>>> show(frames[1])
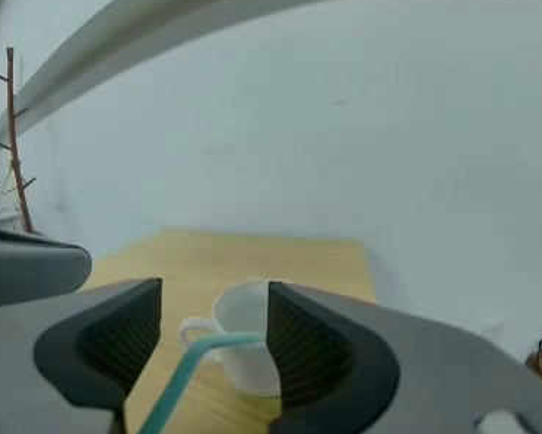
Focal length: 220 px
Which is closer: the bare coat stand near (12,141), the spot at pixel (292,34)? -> the spot at pixel (292,34)
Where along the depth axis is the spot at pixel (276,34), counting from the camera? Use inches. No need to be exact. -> 17 in
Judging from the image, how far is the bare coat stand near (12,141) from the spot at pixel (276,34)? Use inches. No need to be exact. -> 50 in
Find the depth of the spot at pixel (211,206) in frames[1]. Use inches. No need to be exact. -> 24 in
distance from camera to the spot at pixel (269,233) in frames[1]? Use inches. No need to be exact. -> 23 in
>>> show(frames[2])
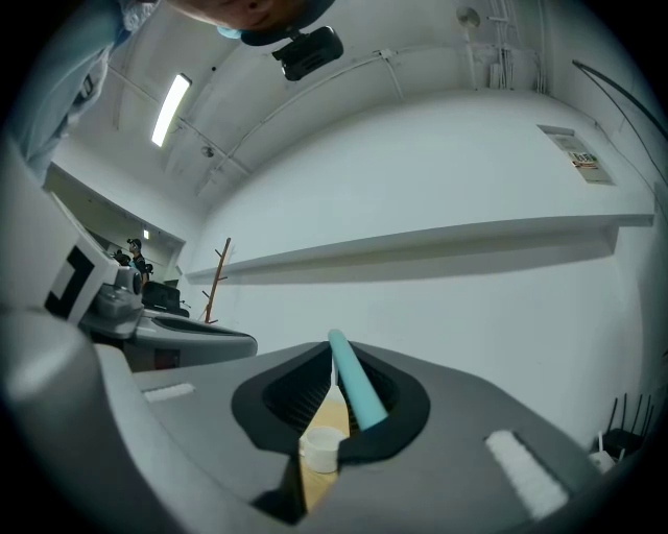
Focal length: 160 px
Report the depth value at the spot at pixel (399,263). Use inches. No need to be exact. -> 28 in
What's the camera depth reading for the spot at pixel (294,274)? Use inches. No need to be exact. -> 39 in
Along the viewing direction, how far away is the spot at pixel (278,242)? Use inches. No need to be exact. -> 38 in
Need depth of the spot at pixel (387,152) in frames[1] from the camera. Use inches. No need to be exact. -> 18 in
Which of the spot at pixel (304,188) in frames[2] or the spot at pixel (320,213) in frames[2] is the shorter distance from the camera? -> the spot at pixel (320,213) in frames[2]
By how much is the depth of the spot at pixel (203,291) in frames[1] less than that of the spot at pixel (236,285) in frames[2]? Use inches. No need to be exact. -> 38 in
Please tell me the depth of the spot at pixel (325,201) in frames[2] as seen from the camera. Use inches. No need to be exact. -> 35 in
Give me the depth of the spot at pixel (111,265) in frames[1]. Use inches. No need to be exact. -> 17 in
